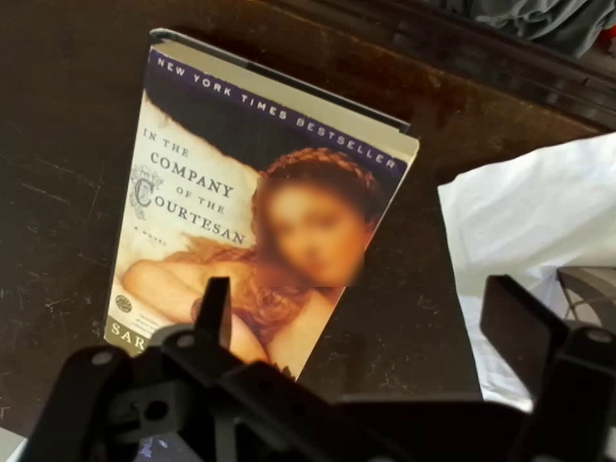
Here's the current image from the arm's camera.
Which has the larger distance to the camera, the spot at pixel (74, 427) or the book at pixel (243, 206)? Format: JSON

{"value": "book at pixel (243, 206)"}

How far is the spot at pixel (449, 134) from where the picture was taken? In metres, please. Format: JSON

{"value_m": 0.252}

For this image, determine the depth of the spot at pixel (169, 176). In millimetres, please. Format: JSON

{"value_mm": 250}

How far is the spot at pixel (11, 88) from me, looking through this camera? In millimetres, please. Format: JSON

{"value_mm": 294}

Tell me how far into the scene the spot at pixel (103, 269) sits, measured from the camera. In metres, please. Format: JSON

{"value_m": 0.348}

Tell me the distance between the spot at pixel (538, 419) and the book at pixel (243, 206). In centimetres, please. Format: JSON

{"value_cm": 18.5}

